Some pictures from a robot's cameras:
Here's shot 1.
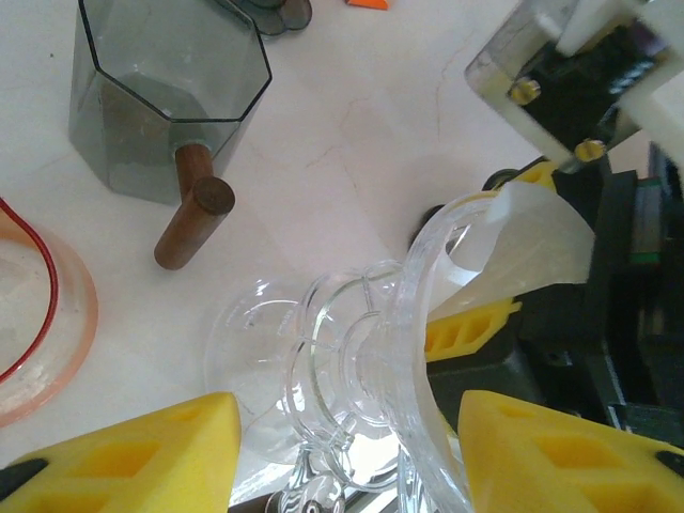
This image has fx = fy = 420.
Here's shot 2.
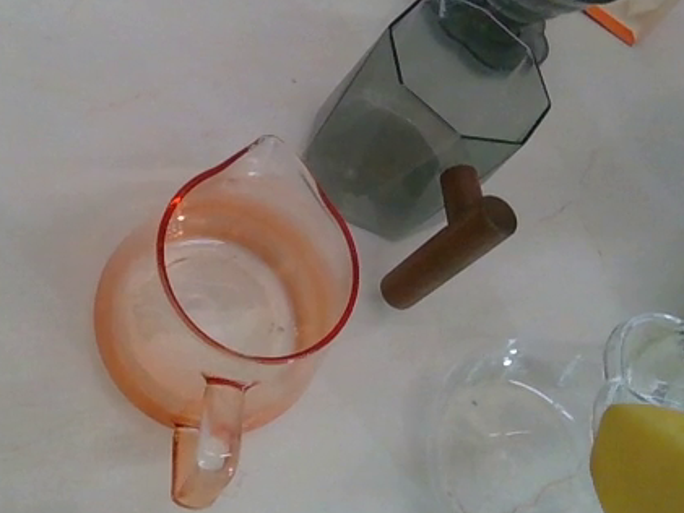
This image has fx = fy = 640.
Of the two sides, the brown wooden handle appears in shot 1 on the left.
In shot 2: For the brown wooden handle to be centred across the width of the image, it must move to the left.
